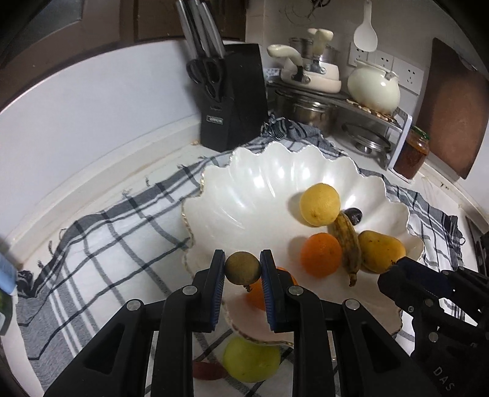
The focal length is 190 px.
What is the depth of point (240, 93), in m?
0.304
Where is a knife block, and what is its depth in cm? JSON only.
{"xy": [234, 98], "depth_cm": 30.1}
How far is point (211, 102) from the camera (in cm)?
32.9
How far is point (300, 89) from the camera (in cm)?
38.8
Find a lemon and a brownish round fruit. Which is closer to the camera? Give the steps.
Lemon: pixel (319, 204), depth ≈ 21.2 cm
Brownish round fruit: pixel (243, 268), depth ≈ 10.9 cm
Comparison: 10.9 < 21.2
Closer to the camera: brownish round fruit
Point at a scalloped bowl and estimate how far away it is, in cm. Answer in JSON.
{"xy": [254, 195], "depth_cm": 26.2}
